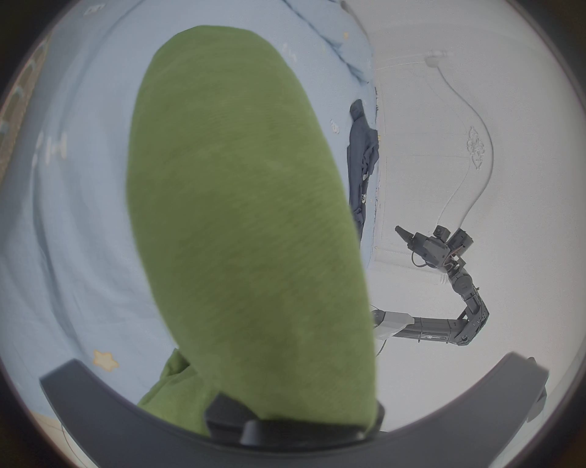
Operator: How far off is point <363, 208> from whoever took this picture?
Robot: 566 mm
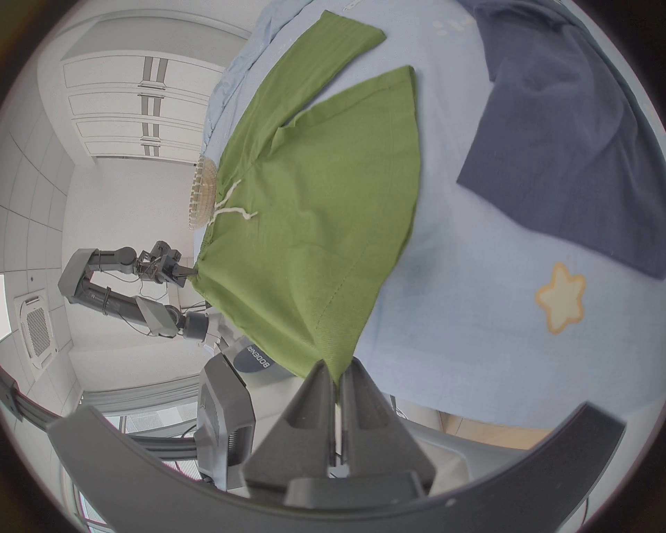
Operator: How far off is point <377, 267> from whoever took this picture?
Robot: 126 mm
